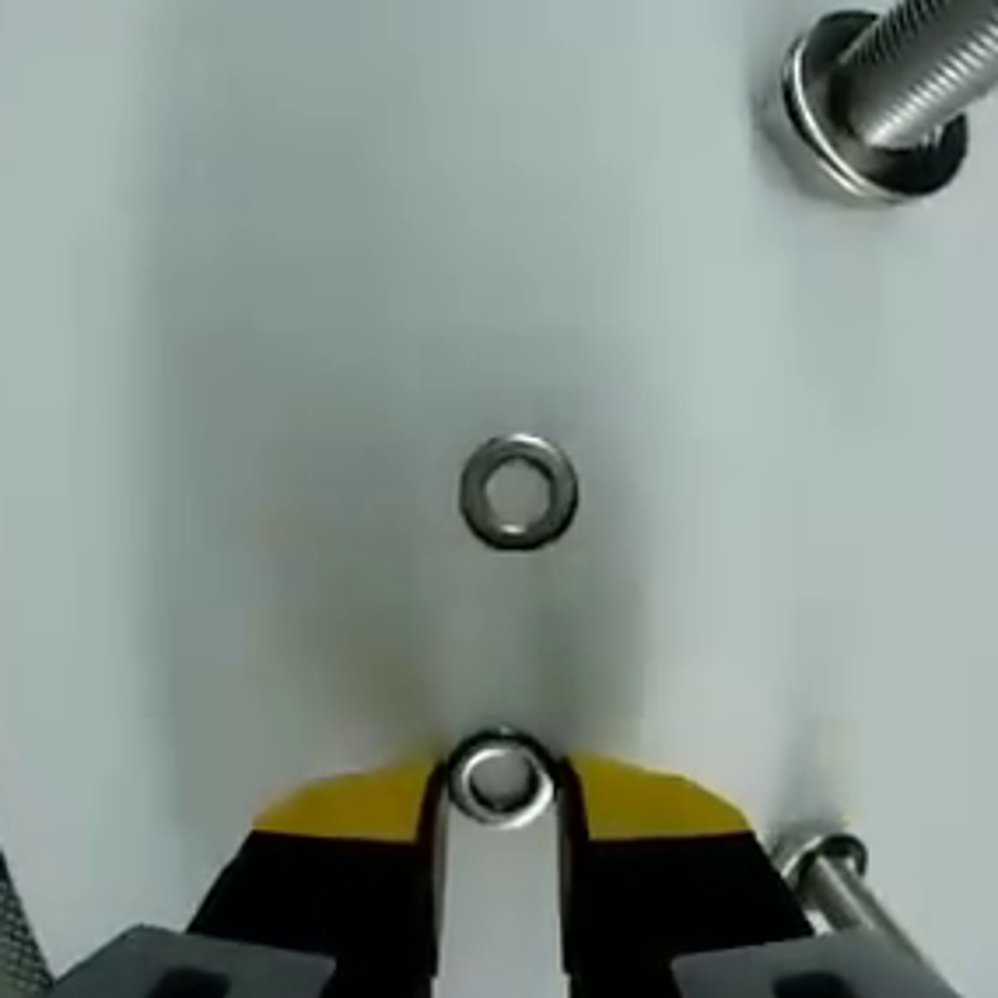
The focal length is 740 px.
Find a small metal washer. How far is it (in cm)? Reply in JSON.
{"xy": [509, 453], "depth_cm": 12.2}
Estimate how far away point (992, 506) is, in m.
0.122
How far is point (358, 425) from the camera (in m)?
0.122
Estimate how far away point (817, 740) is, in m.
0.122
